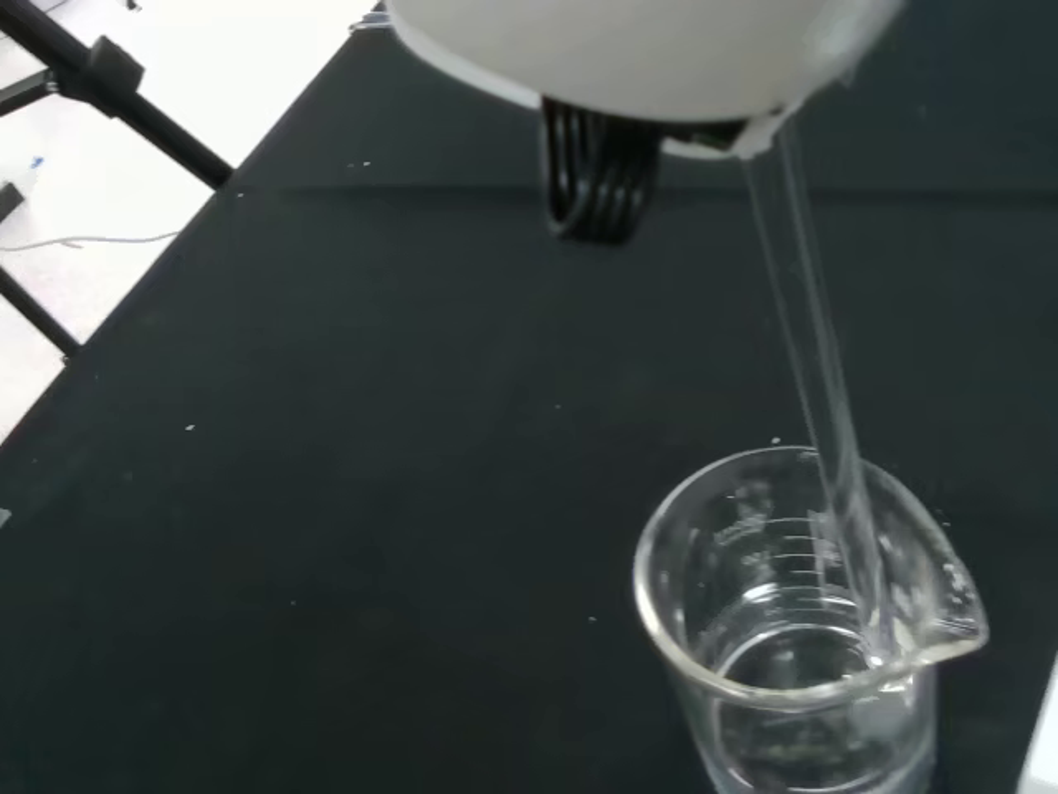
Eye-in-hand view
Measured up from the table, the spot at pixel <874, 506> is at eight centimetres.
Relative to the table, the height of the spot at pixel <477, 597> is zero centimetres.
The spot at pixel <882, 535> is eight centimetres above the table.
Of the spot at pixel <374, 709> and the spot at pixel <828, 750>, the spot at pixel <828, 750> is higher.
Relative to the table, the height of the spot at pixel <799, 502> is eight centimetres.
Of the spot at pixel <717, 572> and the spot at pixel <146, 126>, the spot at pixel <717, 572> is higher.
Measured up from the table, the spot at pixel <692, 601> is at six centimetres.
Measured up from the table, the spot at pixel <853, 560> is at six centimetres.
